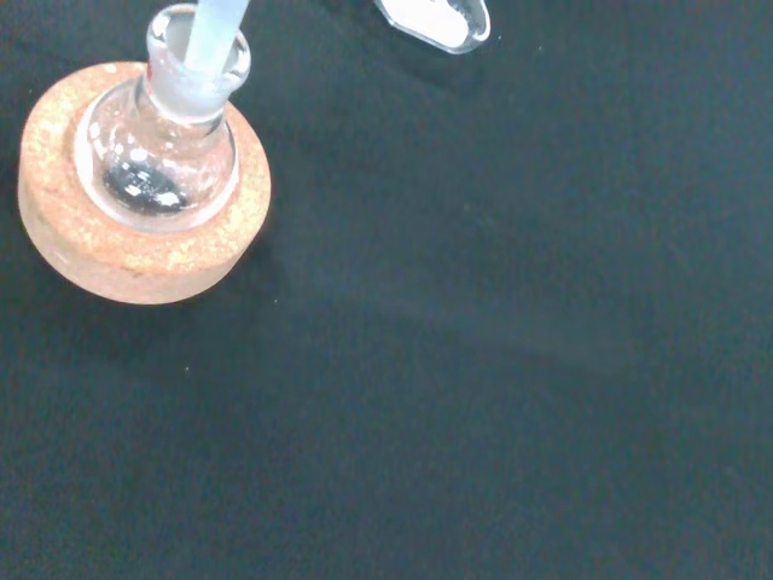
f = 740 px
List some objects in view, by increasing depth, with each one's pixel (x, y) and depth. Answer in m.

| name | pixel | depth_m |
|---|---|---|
| translucent plastic funnel | [216, 23] | 0.183 |
| round-bottom glass flask | [157, 152] | 0.219 |

